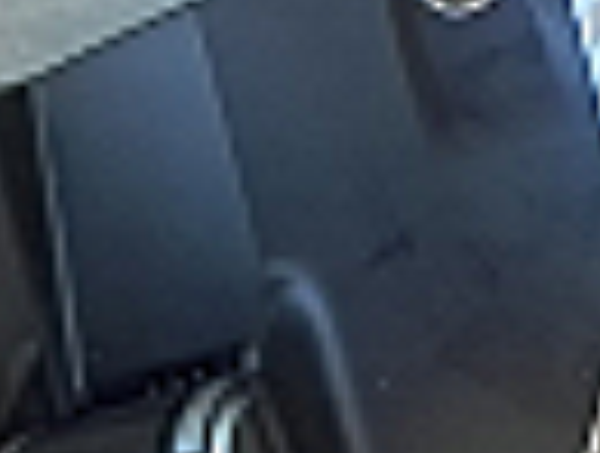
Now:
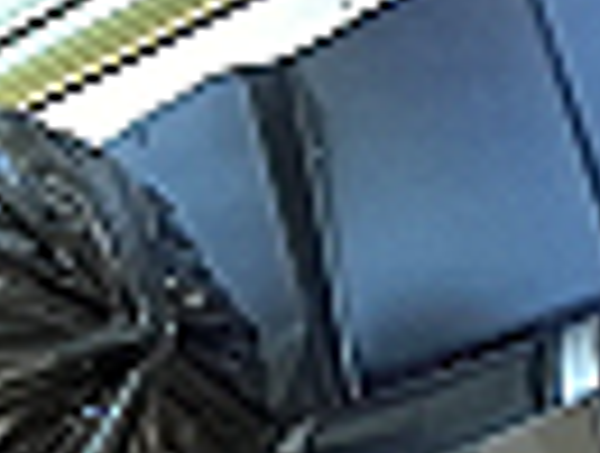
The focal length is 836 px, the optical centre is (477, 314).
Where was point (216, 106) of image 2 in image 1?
out of view
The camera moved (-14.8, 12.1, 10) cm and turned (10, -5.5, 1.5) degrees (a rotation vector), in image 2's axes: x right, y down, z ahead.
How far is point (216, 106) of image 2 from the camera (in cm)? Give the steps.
Match in image 1: out of view, so can't triangulate
Estimated depth ≈ 55.9 cm
